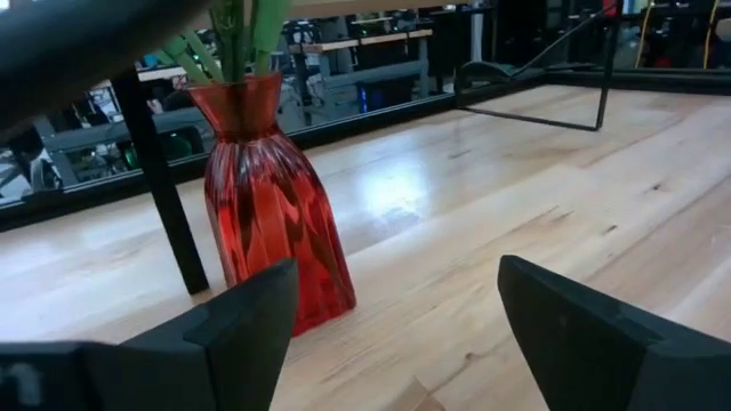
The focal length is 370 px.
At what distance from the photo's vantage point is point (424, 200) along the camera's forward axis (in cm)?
27.9

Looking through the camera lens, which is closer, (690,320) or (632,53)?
(690,320)

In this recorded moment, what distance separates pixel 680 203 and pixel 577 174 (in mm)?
72

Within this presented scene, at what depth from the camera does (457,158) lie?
1.164ft

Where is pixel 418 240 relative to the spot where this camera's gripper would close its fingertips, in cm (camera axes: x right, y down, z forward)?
(2.1, 0.0, 12.0)

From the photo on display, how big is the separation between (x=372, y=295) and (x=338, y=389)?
2.19 inches

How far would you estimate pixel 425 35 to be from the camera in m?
3.566

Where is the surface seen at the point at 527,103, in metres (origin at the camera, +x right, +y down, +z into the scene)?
(0.225, -0.149, 0.520)

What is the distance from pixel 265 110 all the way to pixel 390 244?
118 mm

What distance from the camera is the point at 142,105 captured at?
161 mm

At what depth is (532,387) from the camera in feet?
0.435

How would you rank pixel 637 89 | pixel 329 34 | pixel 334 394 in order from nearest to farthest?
pixel 334 394 → pixel 637 89 → pixel 329 34

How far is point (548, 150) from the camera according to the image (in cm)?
34.8

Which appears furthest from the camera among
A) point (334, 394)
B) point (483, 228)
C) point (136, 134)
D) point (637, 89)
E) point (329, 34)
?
point (329, 34)

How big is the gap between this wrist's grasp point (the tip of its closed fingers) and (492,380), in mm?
64

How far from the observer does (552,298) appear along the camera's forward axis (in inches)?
3.16

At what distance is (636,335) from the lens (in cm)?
6.1

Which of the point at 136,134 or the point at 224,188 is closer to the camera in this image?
the point at 224,188

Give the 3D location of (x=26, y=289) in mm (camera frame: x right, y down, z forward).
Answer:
(-208, 49, 224)

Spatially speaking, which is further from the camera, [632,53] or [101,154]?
[632,53]

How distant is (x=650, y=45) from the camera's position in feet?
11.782

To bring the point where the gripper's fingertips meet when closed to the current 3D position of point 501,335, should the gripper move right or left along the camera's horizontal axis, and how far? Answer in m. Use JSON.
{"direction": "right", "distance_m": 0.047}

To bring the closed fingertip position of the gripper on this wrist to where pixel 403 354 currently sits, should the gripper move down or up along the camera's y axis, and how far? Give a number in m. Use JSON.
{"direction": "down", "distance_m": 0.041}

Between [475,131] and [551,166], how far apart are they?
0.423 ft

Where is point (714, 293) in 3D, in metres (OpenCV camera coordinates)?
(0.155, 0.038, 0.164)

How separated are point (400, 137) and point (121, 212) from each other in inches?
11.41

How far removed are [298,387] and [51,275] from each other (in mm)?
202
